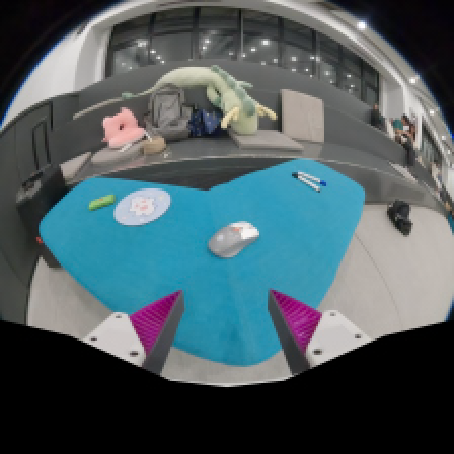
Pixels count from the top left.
To fit around the mouse, the fingers should spread 2.3 in.
A string stretched from the mouse near column 234, row 240 to the teal mat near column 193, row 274 would measure 4.5 in.
Looking through the camera, the round white disc is about 20.6 in away.
